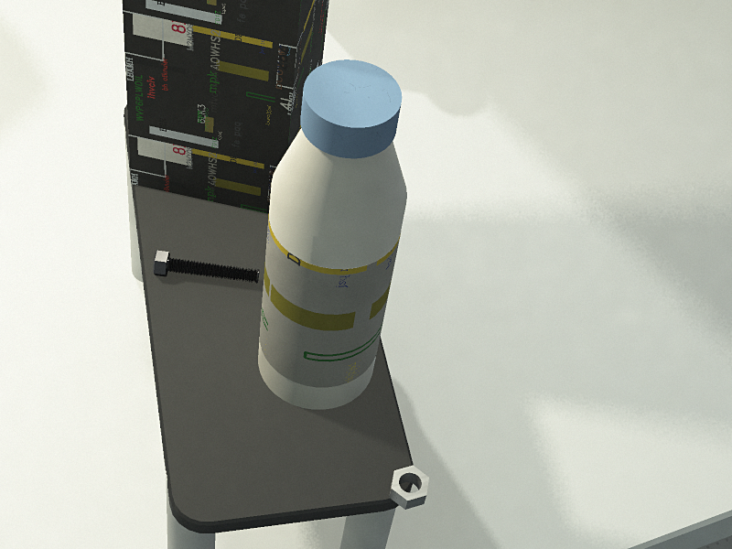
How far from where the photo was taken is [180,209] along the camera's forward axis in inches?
21.02

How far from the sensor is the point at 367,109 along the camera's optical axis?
14.99 inches

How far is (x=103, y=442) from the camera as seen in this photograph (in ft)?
1.88

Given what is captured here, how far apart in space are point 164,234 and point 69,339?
112 mm

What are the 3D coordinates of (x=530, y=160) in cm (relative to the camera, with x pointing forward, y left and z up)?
(71.9, -9.3, 6.4)

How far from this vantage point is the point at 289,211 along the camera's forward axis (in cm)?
40.5

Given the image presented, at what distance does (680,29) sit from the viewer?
80.9 cm

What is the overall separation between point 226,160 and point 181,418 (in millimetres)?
111

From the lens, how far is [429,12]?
0.79 metres

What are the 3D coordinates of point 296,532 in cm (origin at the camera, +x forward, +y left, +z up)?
(55.6, 3.0, -11.3)

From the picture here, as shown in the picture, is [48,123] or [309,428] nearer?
[309,428]

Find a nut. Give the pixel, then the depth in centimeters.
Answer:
(410, 478), 46.1 centimeters

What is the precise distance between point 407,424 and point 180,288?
14.6 cm

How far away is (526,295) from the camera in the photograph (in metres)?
0.66

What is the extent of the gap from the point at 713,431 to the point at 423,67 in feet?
0.92

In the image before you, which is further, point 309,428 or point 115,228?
point 115,228

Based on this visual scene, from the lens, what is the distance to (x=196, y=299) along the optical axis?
505 mm
